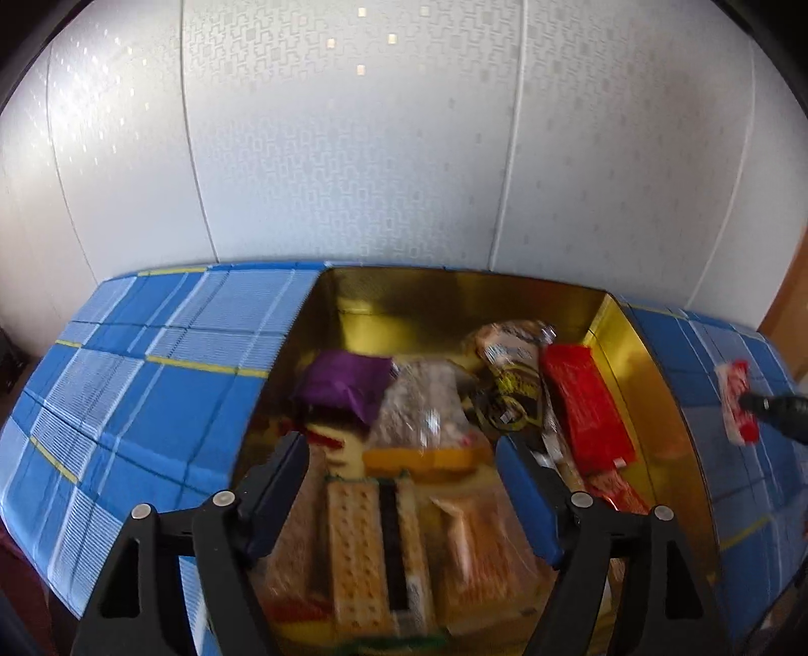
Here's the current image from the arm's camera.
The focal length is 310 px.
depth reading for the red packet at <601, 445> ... 0.182 meters.
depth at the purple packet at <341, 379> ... 0.193 meters.
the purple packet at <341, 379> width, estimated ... 0.038 meters.
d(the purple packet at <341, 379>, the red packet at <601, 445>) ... 0.189 meters.
